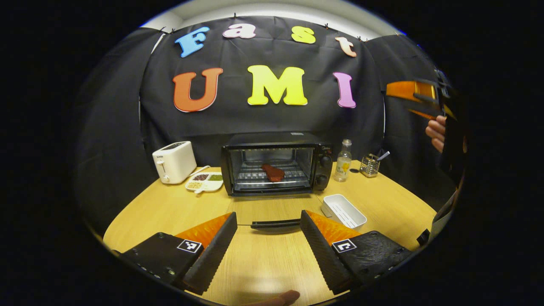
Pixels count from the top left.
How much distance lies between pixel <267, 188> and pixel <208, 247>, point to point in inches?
14.2 in

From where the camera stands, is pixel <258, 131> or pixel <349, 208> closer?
Pixel <349, 208>

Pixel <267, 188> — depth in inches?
16.7 in

